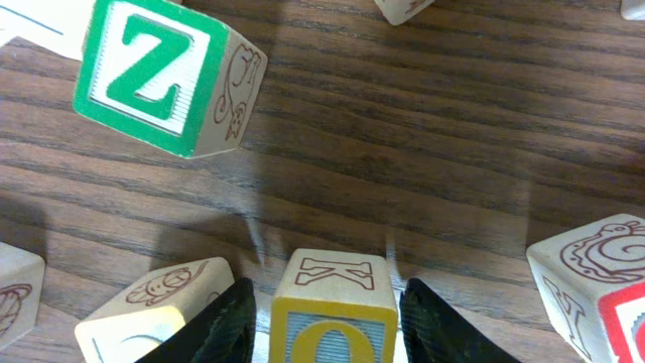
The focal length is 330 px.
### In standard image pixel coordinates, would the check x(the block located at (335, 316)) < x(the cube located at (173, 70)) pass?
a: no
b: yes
a

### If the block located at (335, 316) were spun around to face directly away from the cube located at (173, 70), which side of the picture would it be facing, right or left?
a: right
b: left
a

